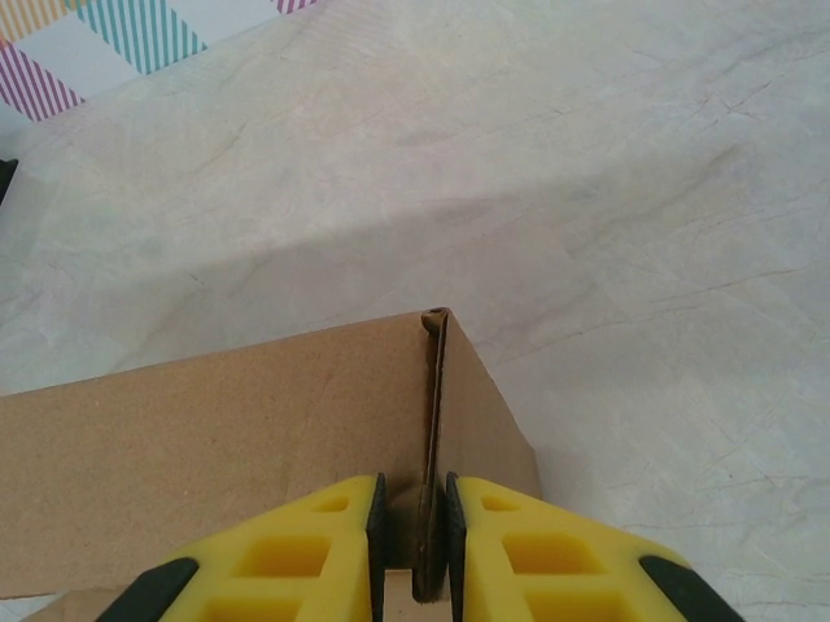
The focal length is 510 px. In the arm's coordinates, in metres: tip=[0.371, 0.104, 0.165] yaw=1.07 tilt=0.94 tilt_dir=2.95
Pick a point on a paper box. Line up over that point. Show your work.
Paper box: at (433, 415)
Spot straight below the gripper: (417, 504)
Error right in the picture ≈ 0.004 m
Error up in the picture ≈ 0.015 m
Picture right, in the arm's axes = (cos(yaw), sin(yaw)) = (cos(1.07), sin(1.07)) = (0.480, 0.877)
Picture up, in the arm's axes = (-sin(yaw), cos(yaw)) = (-0.877, 0.480)
Move = error right × picture right + error up × picture up = 0.004 × (0.480, 0.877) + 0.015 × (-0.877, 0.480) = (-0.011, 0.011) m
Target = tip + move = (0.371, 0.104) + (-0.011, 0.011) = (0.360, 0.115) m
Length of the move = √((-0.011)² + 0.011²) = 0.016 m
Lined up before the move (within 0.02 m)? 0.016 < 0.02, so yes
